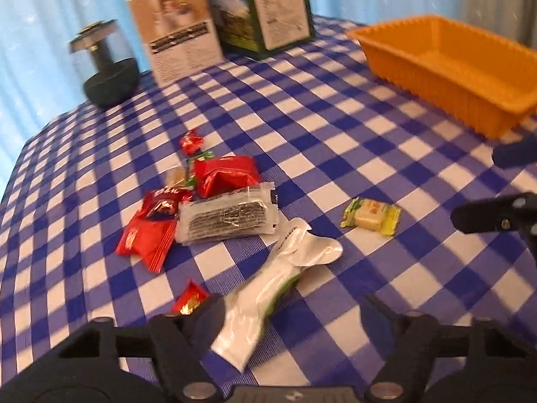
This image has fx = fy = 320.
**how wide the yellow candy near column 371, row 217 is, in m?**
About 0.026 metres.

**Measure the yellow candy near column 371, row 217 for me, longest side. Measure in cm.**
About 4.4 centimetres.

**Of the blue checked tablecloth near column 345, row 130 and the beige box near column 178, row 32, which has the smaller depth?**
The blue checked tablecloth.

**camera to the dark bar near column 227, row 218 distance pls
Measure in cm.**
About 25.3 centimetres.

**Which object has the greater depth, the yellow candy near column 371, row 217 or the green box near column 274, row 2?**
The green box.

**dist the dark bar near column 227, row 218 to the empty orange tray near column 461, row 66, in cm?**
About 43.5 centimetres.

